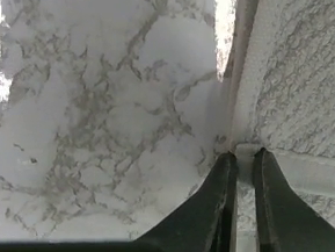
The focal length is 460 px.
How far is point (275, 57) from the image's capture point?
0.13 metres

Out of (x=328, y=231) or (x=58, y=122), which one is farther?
(x=58, y=122)

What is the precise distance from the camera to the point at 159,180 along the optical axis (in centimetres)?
15.0

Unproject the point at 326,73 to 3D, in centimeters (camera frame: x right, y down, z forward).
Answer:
(4.9, -1.6, 13.6)

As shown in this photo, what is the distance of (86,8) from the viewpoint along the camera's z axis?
0.12 m

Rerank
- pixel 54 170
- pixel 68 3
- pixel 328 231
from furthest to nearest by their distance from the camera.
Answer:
pixel 54 170
pixel 68 3
pixel 328 231

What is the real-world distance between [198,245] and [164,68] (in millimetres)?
65

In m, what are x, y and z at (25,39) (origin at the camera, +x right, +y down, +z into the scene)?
(-0.035, -0.022, 0.122)

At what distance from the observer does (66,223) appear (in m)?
0.15

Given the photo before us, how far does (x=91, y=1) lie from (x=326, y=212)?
111 millimetres

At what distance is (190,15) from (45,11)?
0.04 metres

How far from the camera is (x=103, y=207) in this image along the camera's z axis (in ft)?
0.50

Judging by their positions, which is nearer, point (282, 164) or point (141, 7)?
point (141, 7)

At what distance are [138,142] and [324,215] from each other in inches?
3.03

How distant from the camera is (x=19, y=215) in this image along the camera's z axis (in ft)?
0.48

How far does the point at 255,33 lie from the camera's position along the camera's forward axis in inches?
5.06

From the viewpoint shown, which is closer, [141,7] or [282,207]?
[282,207]

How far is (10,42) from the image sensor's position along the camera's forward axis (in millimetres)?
122

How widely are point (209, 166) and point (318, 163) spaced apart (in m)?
0.04

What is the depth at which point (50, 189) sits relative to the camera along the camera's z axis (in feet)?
0.47

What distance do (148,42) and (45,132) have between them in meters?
0.04

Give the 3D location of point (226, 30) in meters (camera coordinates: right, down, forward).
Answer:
(0.017, -0.027, 0.129)

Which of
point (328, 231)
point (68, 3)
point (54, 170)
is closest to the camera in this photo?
point (328, 231)
